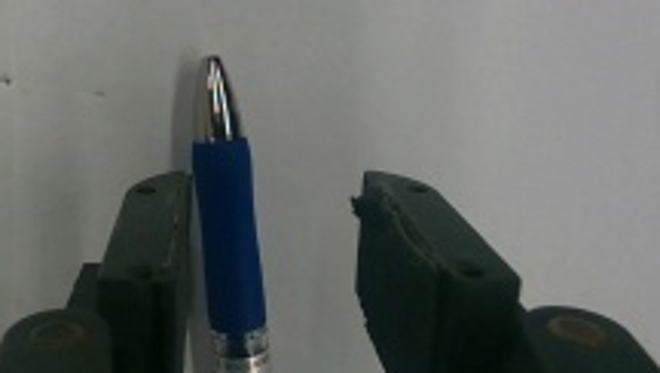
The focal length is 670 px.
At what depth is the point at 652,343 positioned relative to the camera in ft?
0.685

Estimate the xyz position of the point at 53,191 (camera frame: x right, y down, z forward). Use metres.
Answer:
(-0.053, 0.001, 0.122)

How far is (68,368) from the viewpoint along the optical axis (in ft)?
0.199

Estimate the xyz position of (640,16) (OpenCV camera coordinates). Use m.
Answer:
(0.080, -0.045, 0.190)

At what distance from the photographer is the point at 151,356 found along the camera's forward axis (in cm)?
7.3

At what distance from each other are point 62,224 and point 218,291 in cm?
3.3

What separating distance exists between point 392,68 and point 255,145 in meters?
0.038

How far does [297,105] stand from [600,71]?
87 mm

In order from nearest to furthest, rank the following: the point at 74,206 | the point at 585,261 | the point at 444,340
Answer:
1. the point at 444,340
2. the point at 74,206
3. the point at 585,261

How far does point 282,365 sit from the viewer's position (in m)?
0.151

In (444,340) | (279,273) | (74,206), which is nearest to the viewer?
(444,340)

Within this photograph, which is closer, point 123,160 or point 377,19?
point 123,160

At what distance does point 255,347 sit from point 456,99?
7.6 cm

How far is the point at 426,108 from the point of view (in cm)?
16.1

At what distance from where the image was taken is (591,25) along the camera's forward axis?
0.182m

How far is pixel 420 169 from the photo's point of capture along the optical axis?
0.533ft

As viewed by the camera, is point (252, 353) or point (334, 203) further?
point (334, 203)

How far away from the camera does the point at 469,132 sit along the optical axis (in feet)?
0.551

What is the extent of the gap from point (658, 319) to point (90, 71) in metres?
0.174

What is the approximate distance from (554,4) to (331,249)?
0.274 feet

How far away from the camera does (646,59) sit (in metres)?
0.193

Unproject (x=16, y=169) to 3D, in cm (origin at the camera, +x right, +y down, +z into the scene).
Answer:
(-5.9, -0.3, 11.8)

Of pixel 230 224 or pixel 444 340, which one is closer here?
pixel 444 340
